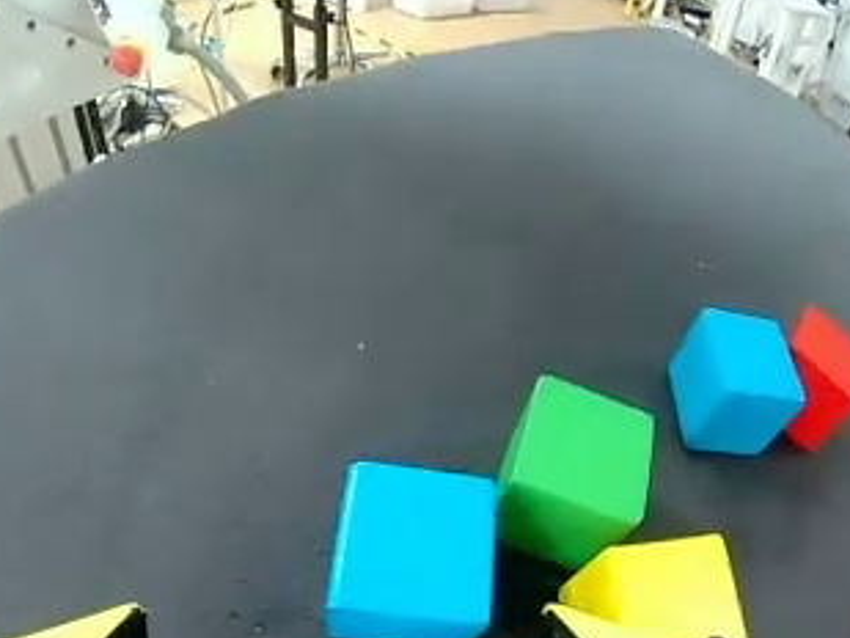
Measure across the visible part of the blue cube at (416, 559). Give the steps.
Physical size: about 3.1 cm
Opposite edges: (334, 549), (495, 569)
Apparent size = sqrt((495 - 334)^2 + (569 - 549)^2) = 162 px
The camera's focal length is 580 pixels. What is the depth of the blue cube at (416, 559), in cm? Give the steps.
Depth = focal length * physical size / apparent size = 580 * 3.1 / 162 = 11.1 cm
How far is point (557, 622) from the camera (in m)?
0.104
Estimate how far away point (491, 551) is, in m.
0.107
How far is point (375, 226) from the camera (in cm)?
20.1
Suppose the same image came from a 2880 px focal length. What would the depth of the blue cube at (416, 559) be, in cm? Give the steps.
Depth = focal length * physical size / apparent size = 2880 * 3.1 / 162 = 55.1 cm
